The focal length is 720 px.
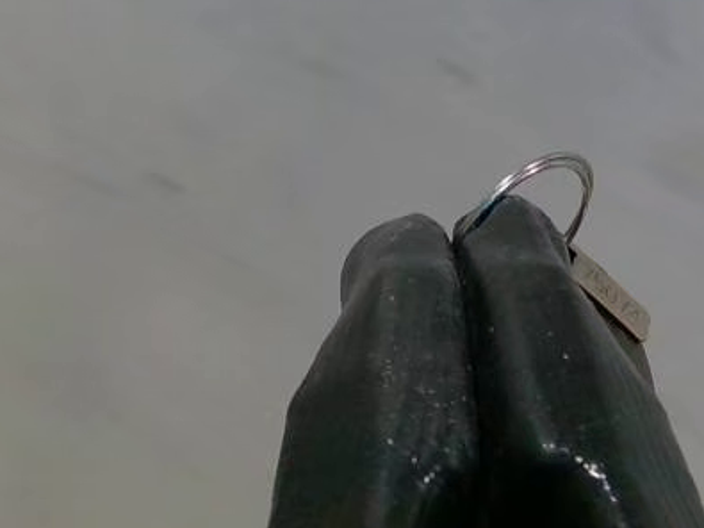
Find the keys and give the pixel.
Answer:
[544,200]

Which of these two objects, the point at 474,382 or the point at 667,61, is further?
the point at 667,61

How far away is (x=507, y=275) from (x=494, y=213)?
2.0 cm

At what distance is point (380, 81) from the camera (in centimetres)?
47.5

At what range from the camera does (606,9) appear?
1.369 ft

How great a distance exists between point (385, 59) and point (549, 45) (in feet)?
0.35

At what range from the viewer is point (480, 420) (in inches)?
2.48

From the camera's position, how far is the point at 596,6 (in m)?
0.42

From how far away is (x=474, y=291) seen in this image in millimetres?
75

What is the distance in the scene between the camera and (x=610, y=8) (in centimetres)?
41.7

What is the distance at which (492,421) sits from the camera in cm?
6.2

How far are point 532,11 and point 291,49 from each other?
163 millimetres

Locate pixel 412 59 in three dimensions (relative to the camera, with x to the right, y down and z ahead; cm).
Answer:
(4.0, -13.4, 46.4)

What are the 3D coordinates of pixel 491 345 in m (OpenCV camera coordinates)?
(0.013, 0.007, 0.067)

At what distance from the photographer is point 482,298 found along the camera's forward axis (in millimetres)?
73

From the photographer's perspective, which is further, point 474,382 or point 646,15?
point 646,15
